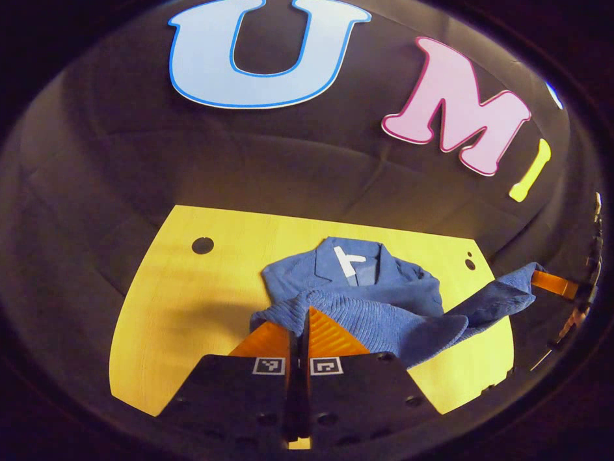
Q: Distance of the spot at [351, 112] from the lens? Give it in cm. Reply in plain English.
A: 28.8 centimeters, roughly.
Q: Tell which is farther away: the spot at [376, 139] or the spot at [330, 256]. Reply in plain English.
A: Looks like the spot at [330, 256].
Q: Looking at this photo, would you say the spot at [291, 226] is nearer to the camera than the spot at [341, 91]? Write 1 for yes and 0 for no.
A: 0
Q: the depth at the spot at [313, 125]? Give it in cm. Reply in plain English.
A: Around 31.5 centimeters.
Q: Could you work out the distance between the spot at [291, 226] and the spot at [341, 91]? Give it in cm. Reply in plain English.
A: Close to 38.8 centimeters.
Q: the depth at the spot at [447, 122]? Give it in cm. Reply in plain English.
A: It's 26.9 centimeters away.
